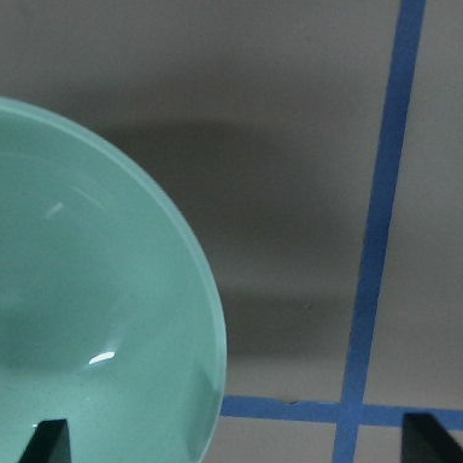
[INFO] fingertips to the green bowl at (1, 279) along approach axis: 2.2 inches
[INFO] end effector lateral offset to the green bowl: left: 3.3 inches
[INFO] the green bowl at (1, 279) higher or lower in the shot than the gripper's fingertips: higher
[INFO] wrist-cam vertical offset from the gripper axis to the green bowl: up: 1.3 inches
